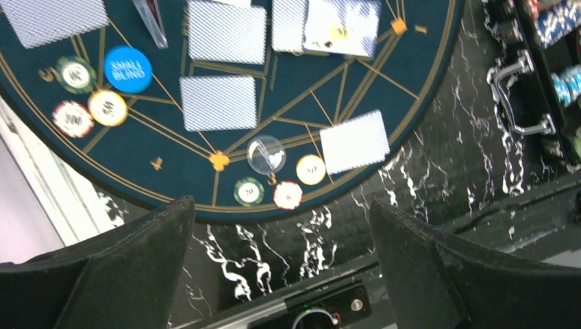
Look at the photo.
Ignore everything else; how wide is the yellow chip @ (107, 106)? Measure in mm. -> 41 millimetres
Can the hand, opened 100 millimetres, get around the green chip @ (249, 188)? Reply YES or NO. -> YES
Distance of the yellow chip @ (107, 106) from the lens? Measure in mm. -> 343 millimetres
how far the green chip @ (249, 188) from the yellow chip @ (107, 106)
Measure in mm. -> 195 millimetres
